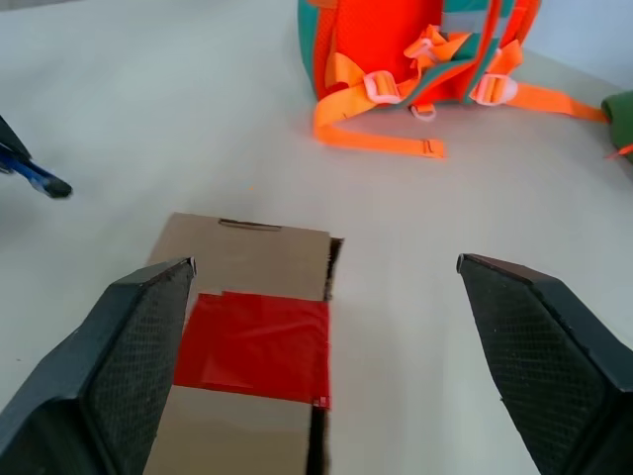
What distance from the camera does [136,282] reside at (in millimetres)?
75

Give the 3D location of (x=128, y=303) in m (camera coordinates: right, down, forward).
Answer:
(-0.032, 0.012, 0.069)

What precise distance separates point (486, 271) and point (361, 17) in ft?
1.021

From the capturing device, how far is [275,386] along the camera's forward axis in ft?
0.489

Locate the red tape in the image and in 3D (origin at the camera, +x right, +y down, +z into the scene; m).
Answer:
(255,344), at (-0.023, 0.046, 0.161)

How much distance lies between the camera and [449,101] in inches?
17.12

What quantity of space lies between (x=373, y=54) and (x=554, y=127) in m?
0.217

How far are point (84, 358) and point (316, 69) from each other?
1.161 feet

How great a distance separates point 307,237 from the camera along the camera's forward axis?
0.206m

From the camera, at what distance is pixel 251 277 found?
0.611 feet

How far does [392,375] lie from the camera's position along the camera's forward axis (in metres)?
0.214

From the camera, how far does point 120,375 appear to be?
62mm

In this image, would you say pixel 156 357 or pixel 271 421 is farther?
pixel 271 421

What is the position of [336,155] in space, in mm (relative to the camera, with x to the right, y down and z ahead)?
(24, -70, 351)

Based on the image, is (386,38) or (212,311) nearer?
(212,311)

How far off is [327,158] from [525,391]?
29.0 cm

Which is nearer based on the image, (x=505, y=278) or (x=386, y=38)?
(x=505, y=278)

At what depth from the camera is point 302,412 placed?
0.143 metres
